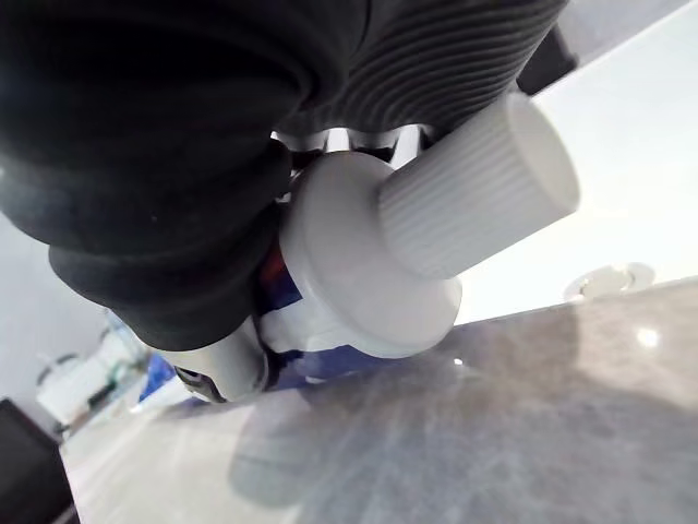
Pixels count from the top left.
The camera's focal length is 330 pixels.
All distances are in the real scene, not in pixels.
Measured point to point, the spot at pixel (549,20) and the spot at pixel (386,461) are 10.1 cm apart.
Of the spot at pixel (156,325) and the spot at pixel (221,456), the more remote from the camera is the spot at pixel (221,456).
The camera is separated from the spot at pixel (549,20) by 6.5 cm.
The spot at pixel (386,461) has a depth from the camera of 8.0 cm.
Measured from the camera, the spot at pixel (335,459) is 8.7 cm away.
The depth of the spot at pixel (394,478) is 7.6 cm.
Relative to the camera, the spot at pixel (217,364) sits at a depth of 9.9 cm.
